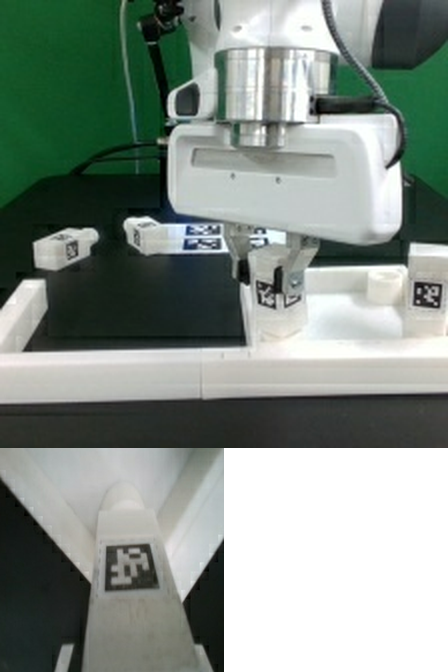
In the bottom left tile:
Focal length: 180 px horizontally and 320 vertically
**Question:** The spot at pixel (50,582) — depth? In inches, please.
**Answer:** about 5.8 in

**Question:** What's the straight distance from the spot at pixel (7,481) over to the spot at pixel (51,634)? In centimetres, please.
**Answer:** about 8.3 cm

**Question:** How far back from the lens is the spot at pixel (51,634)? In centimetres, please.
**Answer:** about 15.8 cm

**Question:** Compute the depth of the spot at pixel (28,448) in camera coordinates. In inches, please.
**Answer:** about 4.8 in

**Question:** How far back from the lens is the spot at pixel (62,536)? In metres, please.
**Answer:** about 0.110 m

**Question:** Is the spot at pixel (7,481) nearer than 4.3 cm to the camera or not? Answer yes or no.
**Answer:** no

